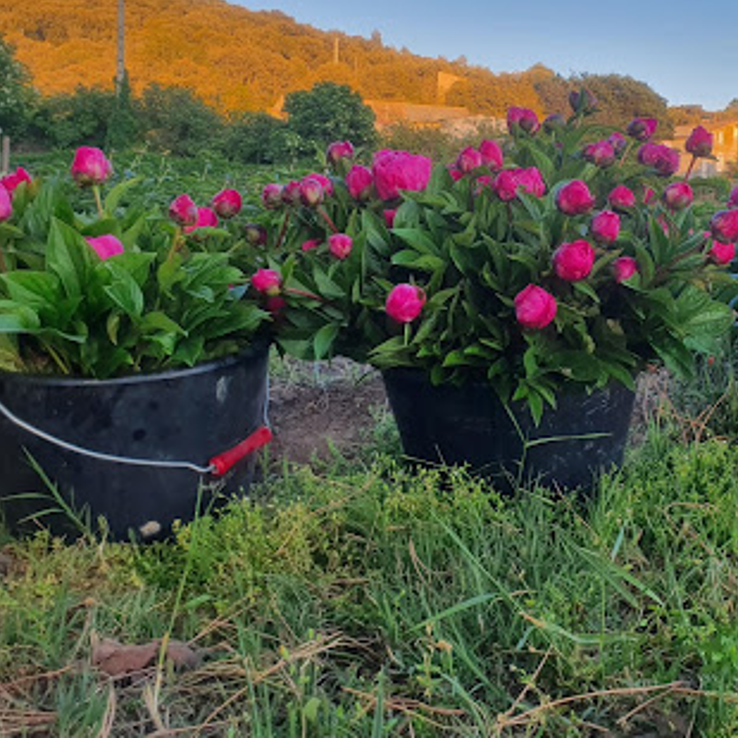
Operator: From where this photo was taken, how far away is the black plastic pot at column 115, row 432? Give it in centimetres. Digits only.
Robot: 115.0
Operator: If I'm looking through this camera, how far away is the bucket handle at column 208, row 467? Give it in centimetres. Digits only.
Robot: 121.3
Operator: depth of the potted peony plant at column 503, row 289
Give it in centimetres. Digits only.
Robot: 116.6
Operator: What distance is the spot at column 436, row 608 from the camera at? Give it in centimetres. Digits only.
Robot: 98.7
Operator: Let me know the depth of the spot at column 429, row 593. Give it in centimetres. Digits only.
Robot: 102.2
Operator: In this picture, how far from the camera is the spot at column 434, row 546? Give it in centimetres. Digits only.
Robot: 107.1
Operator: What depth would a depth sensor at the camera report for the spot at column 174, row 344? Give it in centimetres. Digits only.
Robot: 116.6
